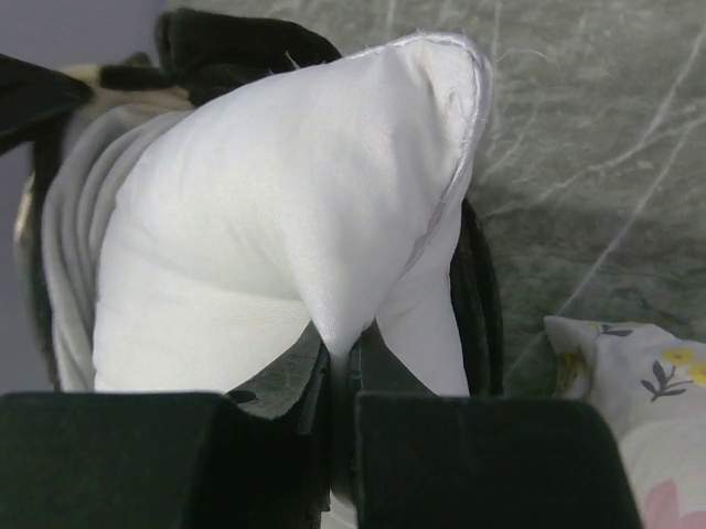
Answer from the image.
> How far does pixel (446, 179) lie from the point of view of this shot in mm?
Looks like 132 mm.
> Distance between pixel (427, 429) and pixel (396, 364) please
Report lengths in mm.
The distance is about 61 mm.
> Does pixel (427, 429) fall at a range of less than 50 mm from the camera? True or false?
true
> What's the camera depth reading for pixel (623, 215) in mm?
Close to 286 mm.
